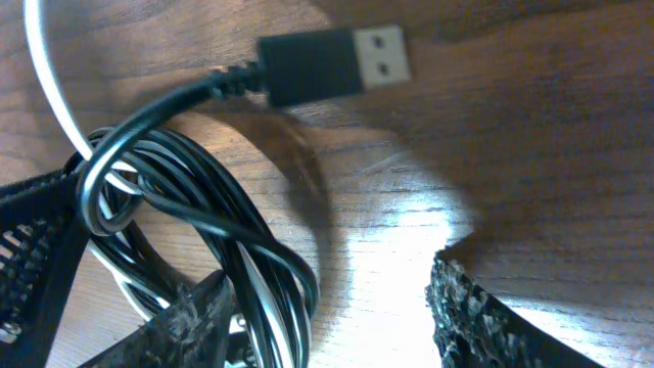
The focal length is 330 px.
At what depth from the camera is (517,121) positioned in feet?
0.238

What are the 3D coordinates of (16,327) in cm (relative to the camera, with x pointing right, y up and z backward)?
(-10.8, -5.1, -11.6)

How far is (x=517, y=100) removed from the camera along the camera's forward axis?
7.1 cm

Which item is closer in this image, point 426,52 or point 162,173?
point 426,52

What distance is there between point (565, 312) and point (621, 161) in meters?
0.040

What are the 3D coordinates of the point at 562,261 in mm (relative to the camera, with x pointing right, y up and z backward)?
(57, -19, -78)

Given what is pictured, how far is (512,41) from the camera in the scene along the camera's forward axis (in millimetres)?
68

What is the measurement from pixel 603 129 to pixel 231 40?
0.312ft

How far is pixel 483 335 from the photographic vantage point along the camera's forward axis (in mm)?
63

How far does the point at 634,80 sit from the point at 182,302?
10.2cm

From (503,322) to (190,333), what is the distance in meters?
0.061

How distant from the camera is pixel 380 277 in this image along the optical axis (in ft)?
0.341

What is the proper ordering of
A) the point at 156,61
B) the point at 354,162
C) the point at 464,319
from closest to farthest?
1. the point at 464,319
2. the point at 354,162
3. the point at 156,61

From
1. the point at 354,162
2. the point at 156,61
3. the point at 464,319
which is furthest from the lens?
the point at 156,61

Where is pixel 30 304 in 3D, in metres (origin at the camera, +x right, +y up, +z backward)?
(-0.107, -0.044, -0.120)

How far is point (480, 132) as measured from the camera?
3.02 inches

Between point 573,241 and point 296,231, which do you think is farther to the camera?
point 296,231

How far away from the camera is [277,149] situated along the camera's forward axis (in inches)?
4.12

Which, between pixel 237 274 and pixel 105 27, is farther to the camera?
pixel 105 27

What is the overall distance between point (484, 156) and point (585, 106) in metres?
0.021

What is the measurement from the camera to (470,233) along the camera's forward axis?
86mm

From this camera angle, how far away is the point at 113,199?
5.36 inches

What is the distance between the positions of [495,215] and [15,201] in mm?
165
